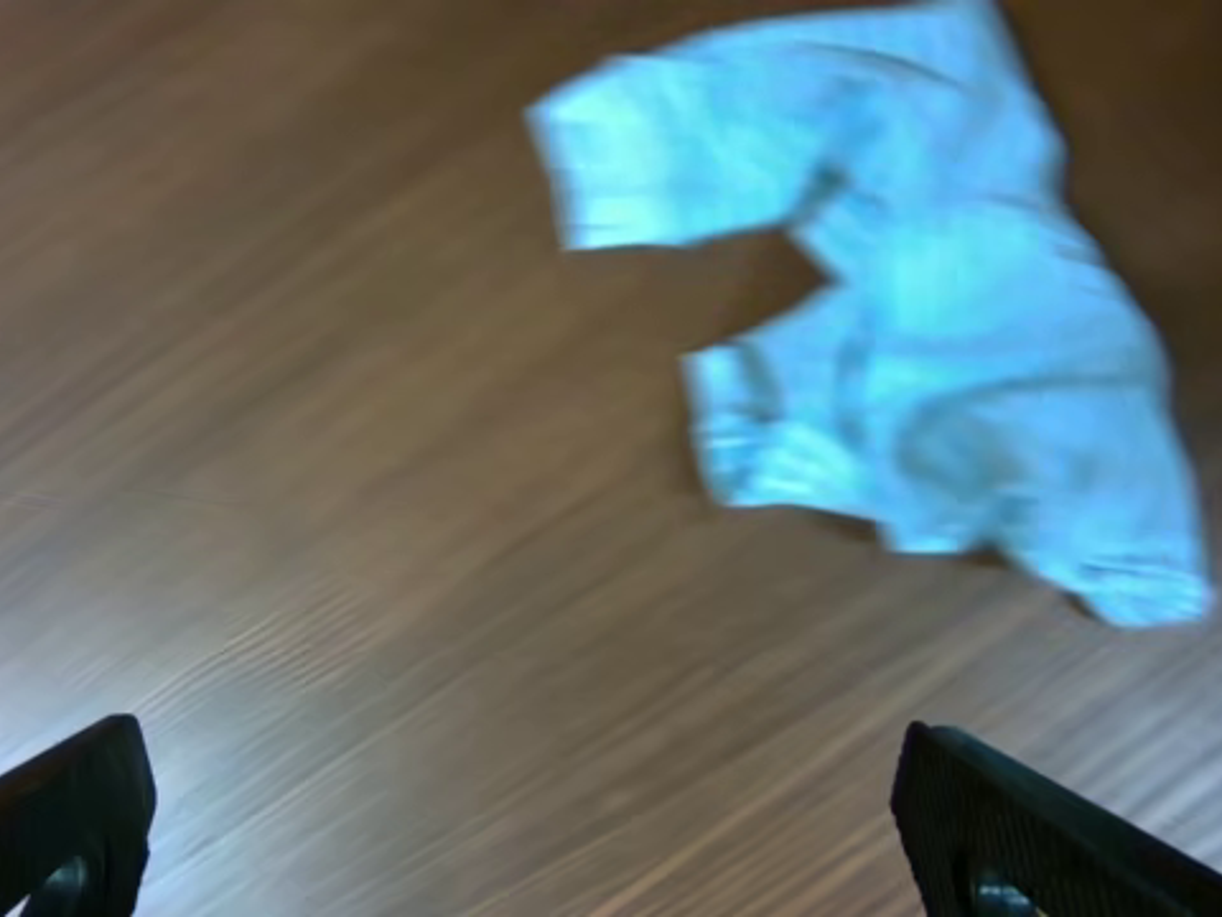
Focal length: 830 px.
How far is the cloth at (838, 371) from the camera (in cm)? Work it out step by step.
True size ≈ 14.1 cm
Opposite edges: (695, 440), (1096, 247)
Size in the image = √((1096 − 695)² + (440 − 247)²) = 445 px
Distance = focal length × true size / size in the image = 830 × 14.1 / 445 = 26.3 cm
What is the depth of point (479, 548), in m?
0.30
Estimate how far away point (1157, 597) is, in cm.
25.3
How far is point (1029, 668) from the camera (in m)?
0.28
